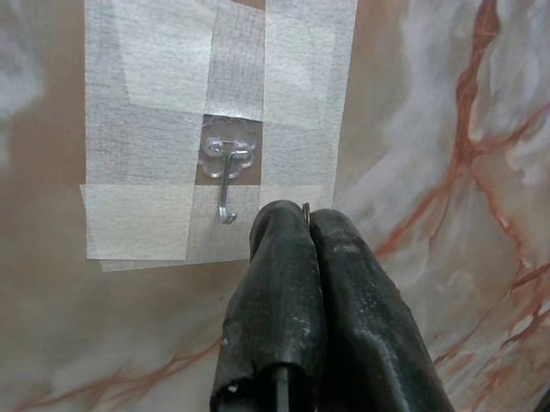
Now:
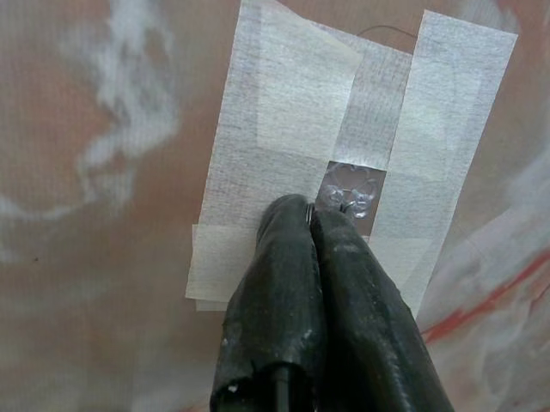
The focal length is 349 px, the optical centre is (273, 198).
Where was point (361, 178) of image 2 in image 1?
[239, 129]
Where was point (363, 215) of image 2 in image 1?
[249, 164]
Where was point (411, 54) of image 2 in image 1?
[263, 10]
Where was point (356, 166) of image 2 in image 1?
[231, 117]
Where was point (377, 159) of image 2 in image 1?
[252, 110]
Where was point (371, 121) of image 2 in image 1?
[238, 74]
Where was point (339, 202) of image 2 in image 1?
[220, 153]
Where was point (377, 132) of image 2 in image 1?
[246, 85]
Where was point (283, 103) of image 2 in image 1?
[147, 60]
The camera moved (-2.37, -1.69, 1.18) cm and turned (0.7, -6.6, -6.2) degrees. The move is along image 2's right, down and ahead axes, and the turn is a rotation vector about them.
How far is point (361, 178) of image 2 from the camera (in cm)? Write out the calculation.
In image 1: (239, 129)
Lens distortion: small
Corrected for the turn = (239, 129) rotated by (-0.7, 6.6, 6.2) degrees = (287, 133)
Shift in x = 287 - 361 = -74 px
Pixels from centre = 287 - 273 = 14 px
Depth = (focal length * move right - pixels from centre * move ahead) / shift = (349 * (-2.37) - 14 * 1.18) / (-74) = (-827.13 - 16.52) / (-74) = -843.65 / (-74) = 11.4 cm
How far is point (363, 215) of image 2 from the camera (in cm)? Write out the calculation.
In image 1: (249, 164)
Lens distortion: small
Corrected for the turn = (249, 164) rotated by (-0.7, 6.6, 6.2) degrees = (293, 168)
Shift in x = 293 - 363 = -70 px
Pixels from centre = 293 - 273 = 20 px
Depth = (focal length * move right - pixels from centre * move ahead) / shift = (349 * (-2.37) - 20 * 1.18) / (-70) = (-827.13 - 23.6) / (-70) = -850.73 / (-70) = 12.2 cm
